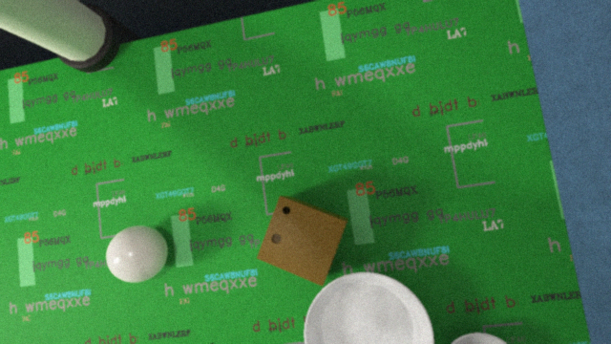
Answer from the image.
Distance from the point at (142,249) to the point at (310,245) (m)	0.192
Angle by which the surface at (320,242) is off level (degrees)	0
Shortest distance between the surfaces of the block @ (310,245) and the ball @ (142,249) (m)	0.121
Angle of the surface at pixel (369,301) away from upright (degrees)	90
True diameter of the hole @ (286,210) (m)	0.009
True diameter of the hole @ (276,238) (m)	0.011
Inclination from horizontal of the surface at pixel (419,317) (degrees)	57
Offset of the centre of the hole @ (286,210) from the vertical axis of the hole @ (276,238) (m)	0.032
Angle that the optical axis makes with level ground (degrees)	80
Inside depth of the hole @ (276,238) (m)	0.006
